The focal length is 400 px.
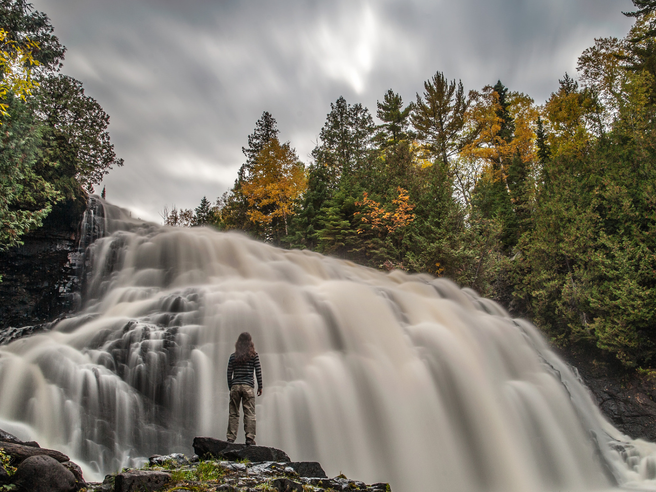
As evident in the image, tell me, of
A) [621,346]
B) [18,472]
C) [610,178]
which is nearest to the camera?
[18,472]

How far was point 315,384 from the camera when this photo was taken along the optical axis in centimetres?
928

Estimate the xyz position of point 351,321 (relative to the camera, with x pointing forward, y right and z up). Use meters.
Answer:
(11.82, 0.72, -2.27)

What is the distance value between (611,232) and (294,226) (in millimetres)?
18641

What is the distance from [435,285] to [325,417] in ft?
32.1

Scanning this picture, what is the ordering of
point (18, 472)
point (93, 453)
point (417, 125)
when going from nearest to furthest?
point (18, 472) < point (93, 453) < point (417, 125)

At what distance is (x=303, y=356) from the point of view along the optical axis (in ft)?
33.2

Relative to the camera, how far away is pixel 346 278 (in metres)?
18.0

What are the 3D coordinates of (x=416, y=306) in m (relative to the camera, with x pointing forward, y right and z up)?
(14.01, 3.20, -2.17)

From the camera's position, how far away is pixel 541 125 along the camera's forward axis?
94.8 ft

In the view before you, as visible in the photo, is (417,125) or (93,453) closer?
(93,453)

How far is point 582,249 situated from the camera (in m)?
15.9

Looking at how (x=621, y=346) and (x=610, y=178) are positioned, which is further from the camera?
(x=610, y=178)

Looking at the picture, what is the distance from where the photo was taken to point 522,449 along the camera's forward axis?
30.4 ft

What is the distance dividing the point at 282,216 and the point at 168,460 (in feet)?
85.8

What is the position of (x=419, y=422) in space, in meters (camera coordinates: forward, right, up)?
(9.05, 2.14, -4.10)

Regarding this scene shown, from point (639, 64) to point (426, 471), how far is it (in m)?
27.9

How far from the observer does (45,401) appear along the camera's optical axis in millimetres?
8060

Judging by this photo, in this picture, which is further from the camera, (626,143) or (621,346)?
(626,143)

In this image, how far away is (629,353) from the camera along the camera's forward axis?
13.9m

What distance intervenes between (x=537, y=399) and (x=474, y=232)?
32.3ft

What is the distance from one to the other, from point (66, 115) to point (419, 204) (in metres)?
19.5

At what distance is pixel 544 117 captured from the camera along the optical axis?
94.7 ft
